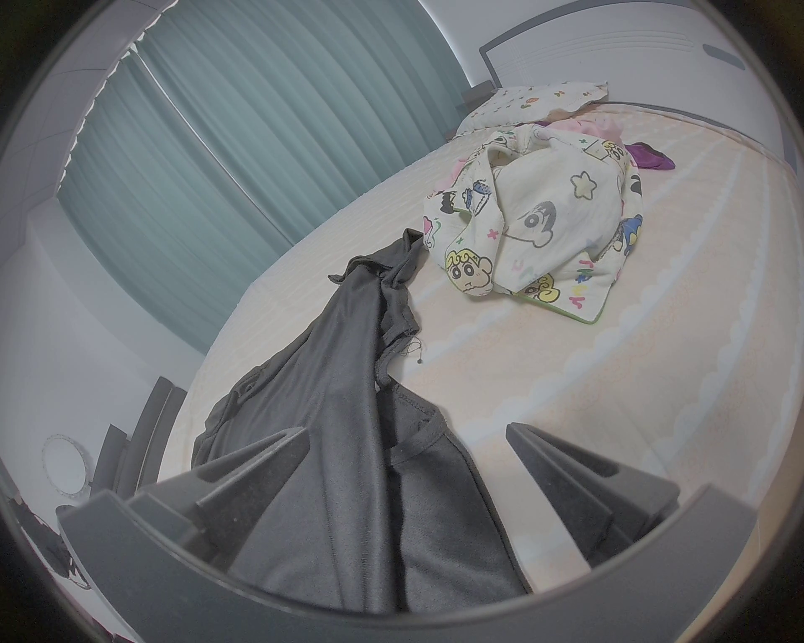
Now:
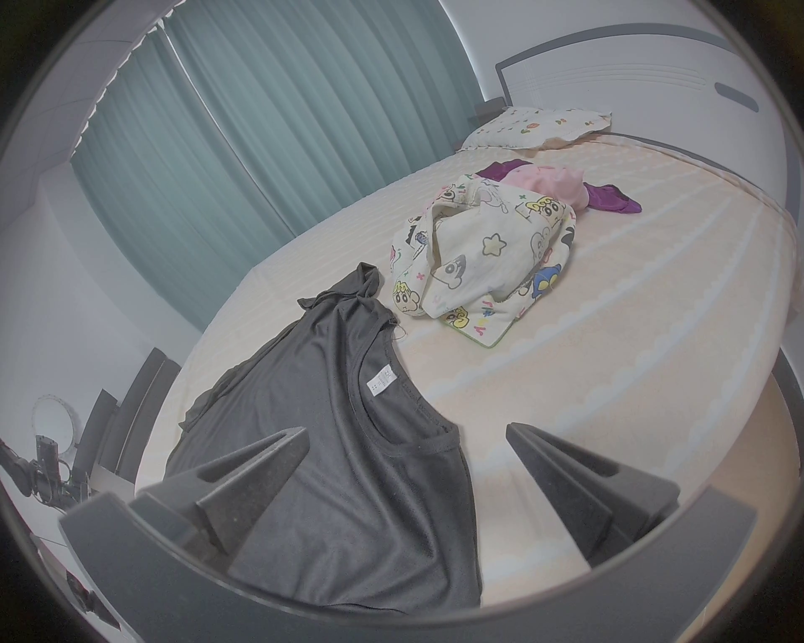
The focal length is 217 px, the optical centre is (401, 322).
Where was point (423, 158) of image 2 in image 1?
[416, 152]
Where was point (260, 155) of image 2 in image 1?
[249, 166]
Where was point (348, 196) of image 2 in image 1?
[344, 199]
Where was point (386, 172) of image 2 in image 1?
[381, 171]
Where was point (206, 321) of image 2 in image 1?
[209, 342]
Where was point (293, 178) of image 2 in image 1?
[285, 186]
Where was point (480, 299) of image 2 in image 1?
[576, 258]
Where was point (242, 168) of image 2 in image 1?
[231, 181]
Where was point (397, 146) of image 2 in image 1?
[389, 142]
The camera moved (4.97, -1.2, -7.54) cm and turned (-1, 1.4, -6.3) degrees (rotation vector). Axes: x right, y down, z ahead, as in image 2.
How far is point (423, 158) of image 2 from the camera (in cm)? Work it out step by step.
In image 1: (416, 152)
Lens distortion: too large to triangulate
Depth ≈ 131.2 cm
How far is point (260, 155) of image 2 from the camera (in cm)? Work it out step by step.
In image 1: (249, 166)
Lens distortion: too large to triangulate
Depth ≈ 108.1 cm
